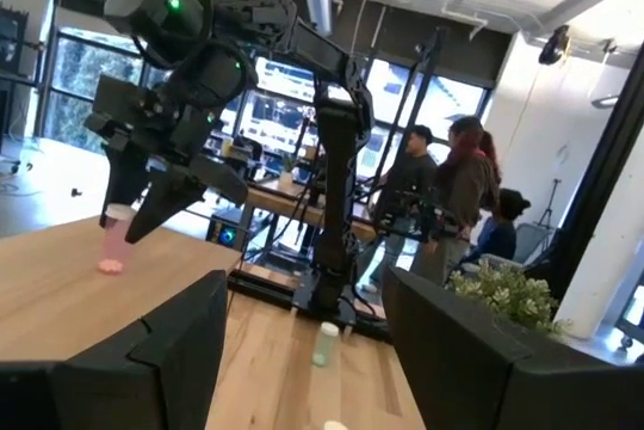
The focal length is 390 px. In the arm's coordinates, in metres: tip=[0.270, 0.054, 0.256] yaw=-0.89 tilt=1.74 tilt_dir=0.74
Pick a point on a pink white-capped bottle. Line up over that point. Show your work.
Pink white-capped bottle: at (110, 244)
Where the gripper would land: below the picture
Error right in the picture ≈ -0.137 m
Error up in the picture ≈ 0.239 m
Picture right, in the arm's axes = (cos(yaw), sin(yaw)) = (cos(-0.89), sin(-0.89)) = (0.629, -0.777)
Picture up, in the arm's axes = (-sin(yaw), cos(yaw)) = (0.777, 0.629)
Move = error right × picture right + error up × picture up = -0.137 × (0.629, -0.777) + 0.239 × (0.777, 0.629) = (0.100, 0.257) m
Target = tip + move = (0.270, 0.054) + (0.100, 0.257) = (0.370, 0.311) m
Distance to move = √(0.100² + 0.257²) = 0.276 m
Already lined up (within 0.02 m)? 0.276 ≥ 0.02, so no
